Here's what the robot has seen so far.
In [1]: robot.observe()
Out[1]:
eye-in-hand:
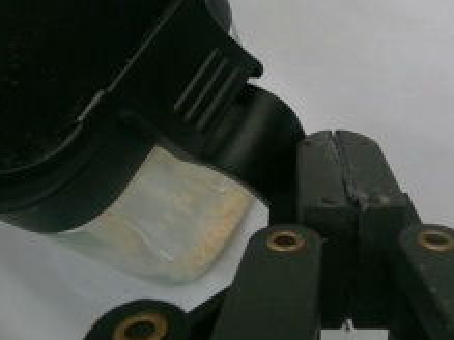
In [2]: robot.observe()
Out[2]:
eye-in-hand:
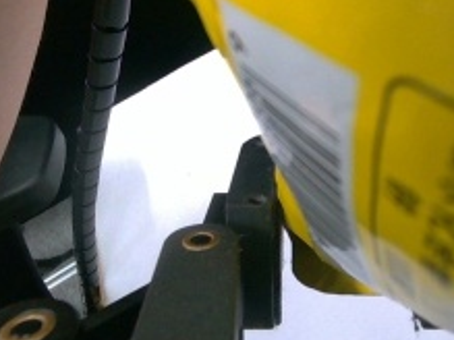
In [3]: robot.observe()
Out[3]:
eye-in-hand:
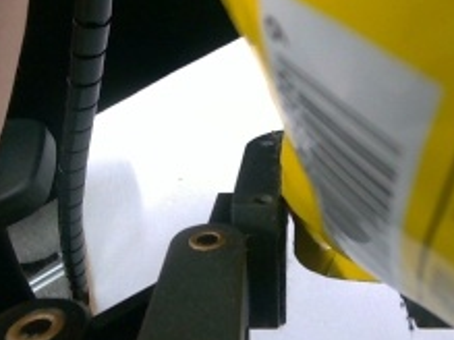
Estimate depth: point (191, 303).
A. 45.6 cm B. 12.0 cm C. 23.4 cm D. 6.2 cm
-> D.
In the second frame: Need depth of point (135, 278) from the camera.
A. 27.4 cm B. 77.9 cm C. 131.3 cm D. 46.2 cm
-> A.
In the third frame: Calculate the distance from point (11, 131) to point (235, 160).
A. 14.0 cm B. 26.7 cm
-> A.
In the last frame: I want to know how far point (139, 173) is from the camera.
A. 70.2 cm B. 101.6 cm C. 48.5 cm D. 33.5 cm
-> D.
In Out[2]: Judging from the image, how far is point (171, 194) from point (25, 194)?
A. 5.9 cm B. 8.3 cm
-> B.
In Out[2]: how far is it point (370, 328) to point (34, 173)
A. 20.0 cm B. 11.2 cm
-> A.
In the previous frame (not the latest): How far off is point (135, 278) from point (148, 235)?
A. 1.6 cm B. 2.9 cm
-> B.
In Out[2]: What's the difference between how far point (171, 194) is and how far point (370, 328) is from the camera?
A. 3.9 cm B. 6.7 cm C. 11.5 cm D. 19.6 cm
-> C.
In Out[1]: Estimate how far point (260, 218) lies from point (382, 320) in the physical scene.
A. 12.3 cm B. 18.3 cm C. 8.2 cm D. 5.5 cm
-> C.
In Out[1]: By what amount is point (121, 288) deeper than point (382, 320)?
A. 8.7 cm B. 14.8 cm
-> A.
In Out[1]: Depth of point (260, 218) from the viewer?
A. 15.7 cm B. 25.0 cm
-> A.
